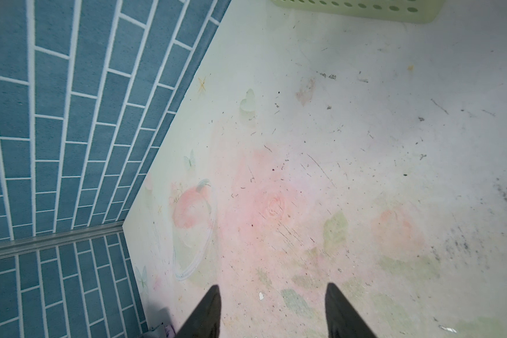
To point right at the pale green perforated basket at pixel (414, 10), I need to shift 12 centimetres to the right and 13 centimetres up.
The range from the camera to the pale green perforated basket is 16 centimetres.
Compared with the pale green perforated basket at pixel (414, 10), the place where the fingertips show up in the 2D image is lower.
